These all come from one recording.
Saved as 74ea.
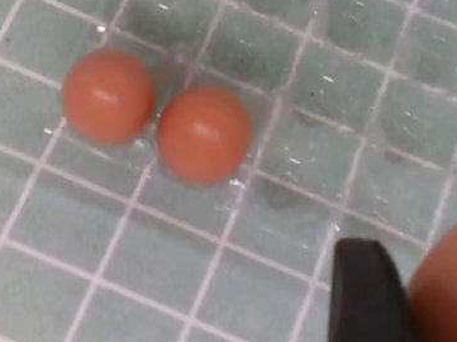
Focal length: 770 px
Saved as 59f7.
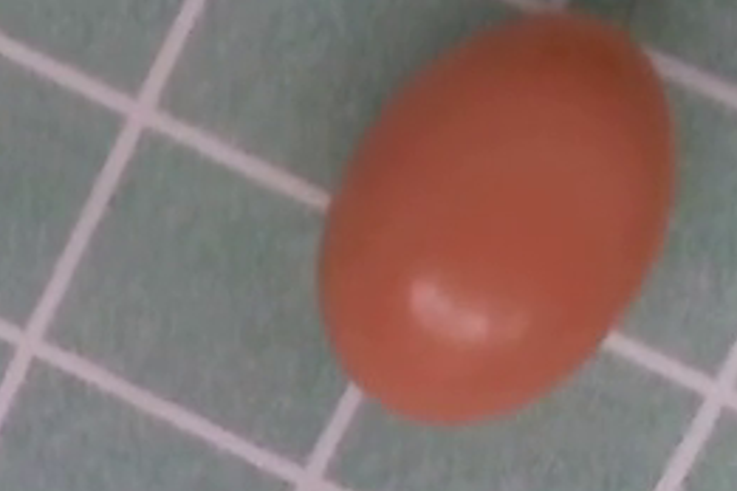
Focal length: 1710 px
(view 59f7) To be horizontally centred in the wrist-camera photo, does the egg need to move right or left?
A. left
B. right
A. left
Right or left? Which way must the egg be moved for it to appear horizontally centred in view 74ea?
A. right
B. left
A. right
